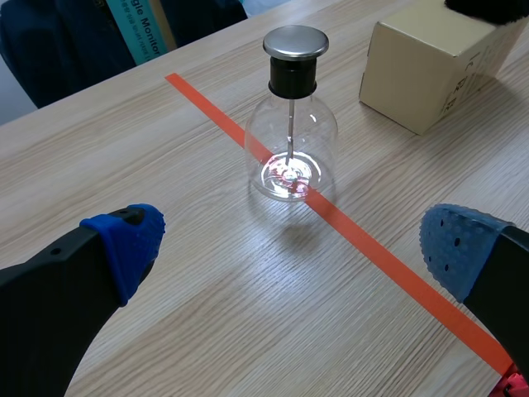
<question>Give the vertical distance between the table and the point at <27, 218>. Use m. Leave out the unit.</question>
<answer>0.000</answer>
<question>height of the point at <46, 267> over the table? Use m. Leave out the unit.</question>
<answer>0.217</answer>
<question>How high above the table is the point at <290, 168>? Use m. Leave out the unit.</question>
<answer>0.046</answer>
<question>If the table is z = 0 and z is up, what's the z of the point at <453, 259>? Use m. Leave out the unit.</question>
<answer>0.189</answer>
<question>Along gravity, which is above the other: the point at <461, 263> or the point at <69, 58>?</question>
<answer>point at <461, 263></answer>
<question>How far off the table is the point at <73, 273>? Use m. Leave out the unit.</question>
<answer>0.210</answer>
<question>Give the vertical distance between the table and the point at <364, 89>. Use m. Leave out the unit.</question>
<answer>0.020</answer>
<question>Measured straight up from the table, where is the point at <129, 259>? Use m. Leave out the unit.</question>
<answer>0.195</answer>
